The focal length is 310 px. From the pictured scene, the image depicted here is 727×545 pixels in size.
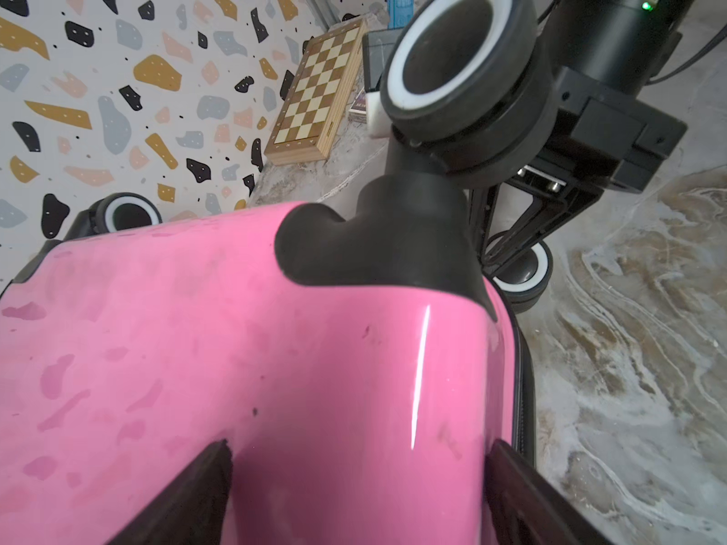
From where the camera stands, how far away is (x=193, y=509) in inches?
2.77

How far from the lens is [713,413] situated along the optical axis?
0.645ft

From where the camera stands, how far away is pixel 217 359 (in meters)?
0.113

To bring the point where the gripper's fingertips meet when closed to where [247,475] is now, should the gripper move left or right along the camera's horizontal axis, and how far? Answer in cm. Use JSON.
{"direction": "left", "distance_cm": 3.5}

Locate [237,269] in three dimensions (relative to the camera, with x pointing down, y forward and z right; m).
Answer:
(-0.001, 0.125, -0.052)

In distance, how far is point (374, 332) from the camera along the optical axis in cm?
8.8

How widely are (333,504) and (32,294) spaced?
0.781 ft

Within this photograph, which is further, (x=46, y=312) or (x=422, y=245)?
(x=46, y=312)

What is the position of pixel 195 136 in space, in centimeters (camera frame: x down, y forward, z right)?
(-20.7, 49.9, -27.5)

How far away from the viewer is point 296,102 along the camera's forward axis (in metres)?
0.527

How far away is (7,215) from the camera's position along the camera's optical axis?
1.121 ft

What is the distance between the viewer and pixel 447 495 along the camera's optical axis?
0.075m

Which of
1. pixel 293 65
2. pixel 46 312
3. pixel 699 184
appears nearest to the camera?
pixel 46 312

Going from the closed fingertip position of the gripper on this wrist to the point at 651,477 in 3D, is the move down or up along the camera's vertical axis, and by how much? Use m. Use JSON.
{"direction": "down", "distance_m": 0.071}

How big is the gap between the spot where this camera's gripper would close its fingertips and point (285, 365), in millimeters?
35

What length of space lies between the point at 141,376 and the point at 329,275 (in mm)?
95

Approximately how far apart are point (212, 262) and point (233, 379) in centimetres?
5.1

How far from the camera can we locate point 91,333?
0.501ft

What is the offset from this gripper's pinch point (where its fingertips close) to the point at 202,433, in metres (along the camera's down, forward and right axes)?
(0.000, 0.011, -0.055)

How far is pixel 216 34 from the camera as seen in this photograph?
50.9 cm

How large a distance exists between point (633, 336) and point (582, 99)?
0.184m

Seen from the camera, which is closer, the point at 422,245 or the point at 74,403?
the point at 422,245

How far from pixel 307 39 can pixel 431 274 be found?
748 millimetres

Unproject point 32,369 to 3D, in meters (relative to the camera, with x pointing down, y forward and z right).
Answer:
(0.050, 0.163, -0.182)

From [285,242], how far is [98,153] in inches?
17.57

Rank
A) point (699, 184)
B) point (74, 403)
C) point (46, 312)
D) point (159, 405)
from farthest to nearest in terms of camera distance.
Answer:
point (699, 184)
point (46, 312)
point (74, 403)
point (159, 405)

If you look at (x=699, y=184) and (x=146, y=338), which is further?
(x=699, y=184)
